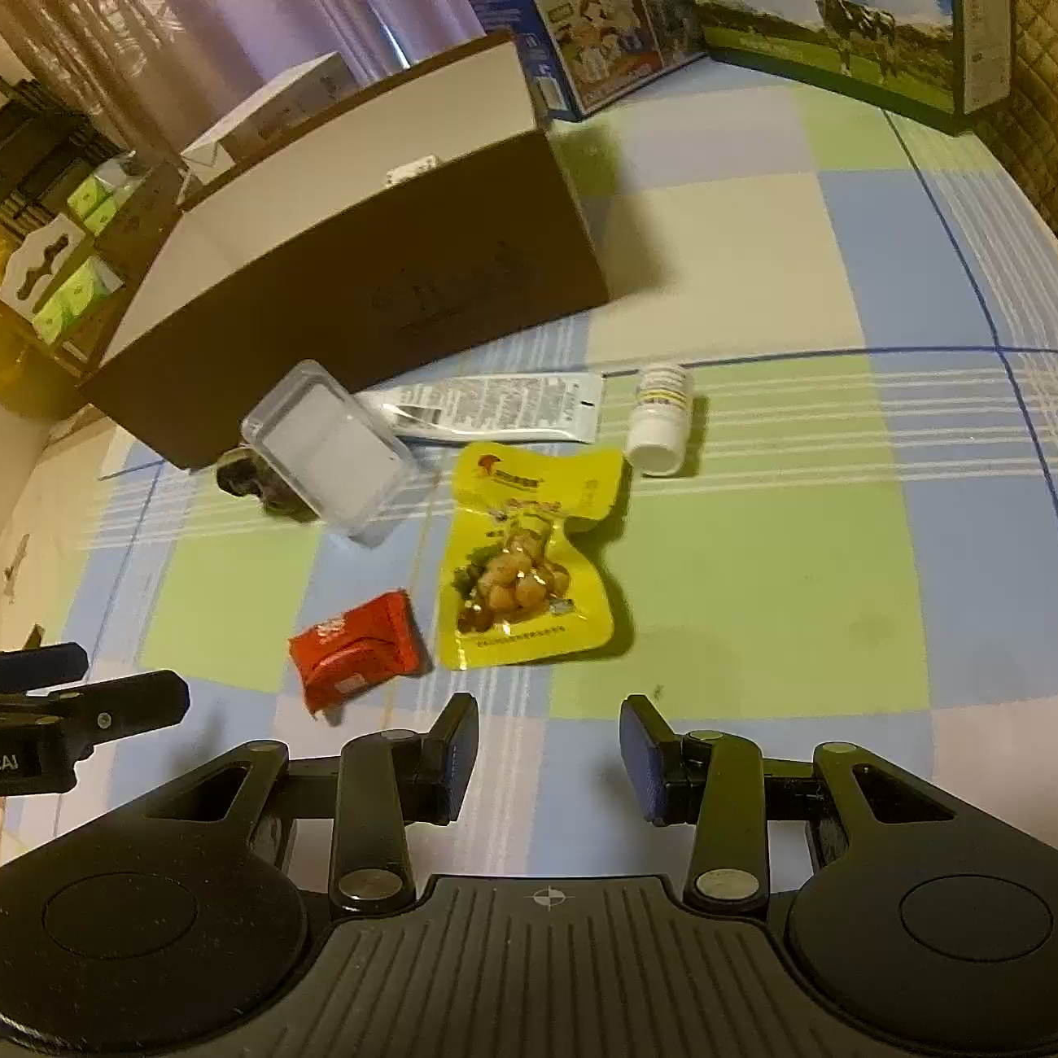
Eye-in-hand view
Suppose a toss meant for the white bottle at pixel (x=664, y=395) hit the white tube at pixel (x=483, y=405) instead. Did it go wide to the left or right of the target, as seen by the camera?
a) left
b) right
a) left
Sweeping a sheet leftward across the whole view, which ends up covered first: the white bottle at pixel (x=664, y=395) or the white tube?
a) the white bottle
b) the white tube
a) the white bottle
